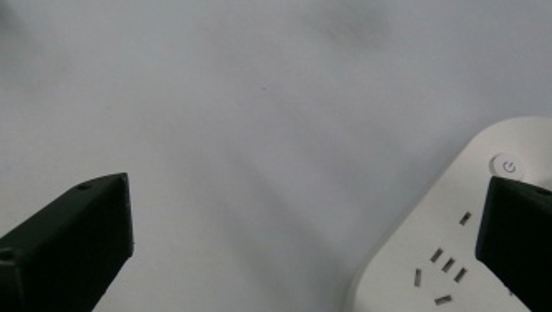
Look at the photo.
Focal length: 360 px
Looking at this photo, what's the depth of the surface at (347, 87), in centimeters?
=> The depth at the surface at (347, 87) is 24.0 centimeters.
How much distance separates the camera from the strip at pixel (431, 291), in centimeters?
=> The z-distance from the camera to the strip at pixel (431, 291) is 16.2 centimeters.
I want to know how far the surface at (183, 284) is from the camera. (in centimeters)
=> The camera sees the surface at (183, 284) at a depth of 19.4 centimeters.
What is the depth separation between the surface at (541, 128) and the surface at (70, 22), the farther of the two, in centimeters?
=> The surface at (70, 22) is more remote from the camera than the surface at (541, 128) by 7.4 centimeters.
Depth to the surface at (534, 150), please. (in centimeters)
=> Relative to the camera, the surface at (534, 150) sits at a depth of 19.1 centimeters.
What depth does the camera see the surface at (24, 176) at, in centimeters?
=> The surface at (24, 176) sits 22.2 centimeters from the camera.
For this image, is the surface at (378, 201) less than 50 centimeters away from the camera?
=> yes
